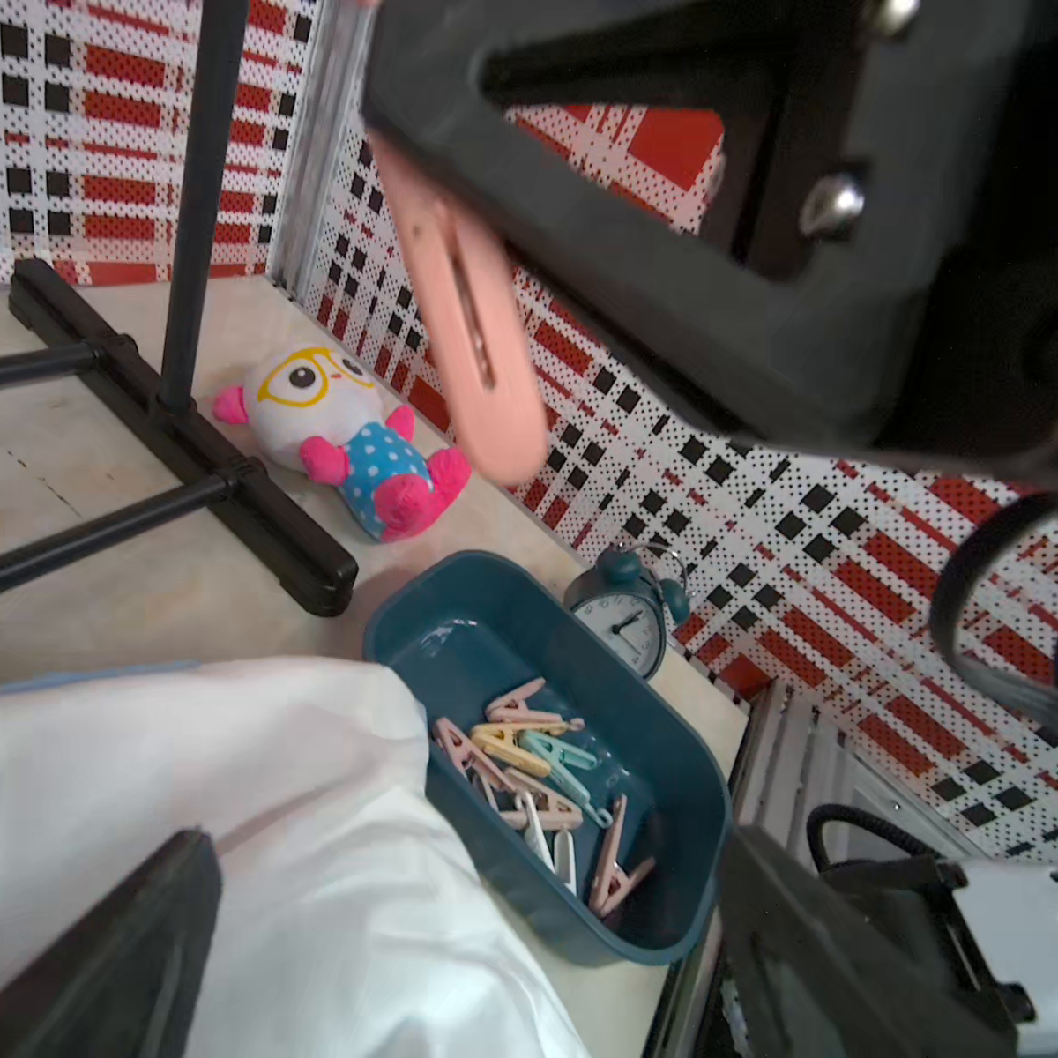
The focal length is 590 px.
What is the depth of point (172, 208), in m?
0.632
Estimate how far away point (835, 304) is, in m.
0.071
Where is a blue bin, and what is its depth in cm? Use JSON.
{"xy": [433, 622], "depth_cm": 44.8}
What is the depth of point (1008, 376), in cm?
6.2
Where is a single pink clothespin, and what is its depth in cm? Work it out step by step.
Location: (471, 347)
Endpoints: (420, 313), (512, 286)
Size in pixels = √((512 − 420)² + (313 − 286)²) = 96 px
True size ≈ 1.4 cm
Distance = focal length × true size / size in pixels = 590 × 1.4 / 96 = 8.6 cm
